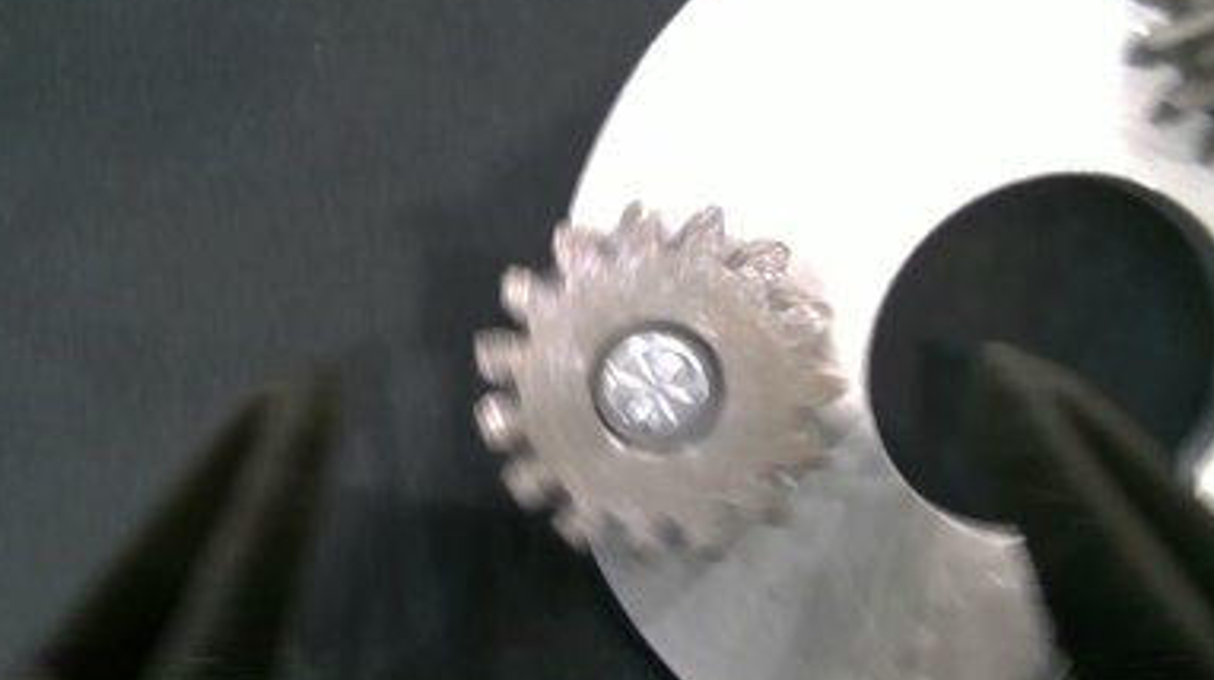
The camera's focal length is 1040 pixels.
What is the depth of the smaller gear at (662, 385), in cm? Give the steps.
Actual size ≈ 3.8 cm
Endpoints: (662, 220), (662, 548)
Size in pixels = 548 - 220 = 328 px
Distance from the camera = focal length × actual size / size in pixels = 1040 × 3.8 / 328 = 12.0 cm
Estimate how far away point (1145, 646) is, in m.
0.088
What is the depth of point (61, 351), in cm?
16.2
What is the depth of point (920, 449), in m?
0.149
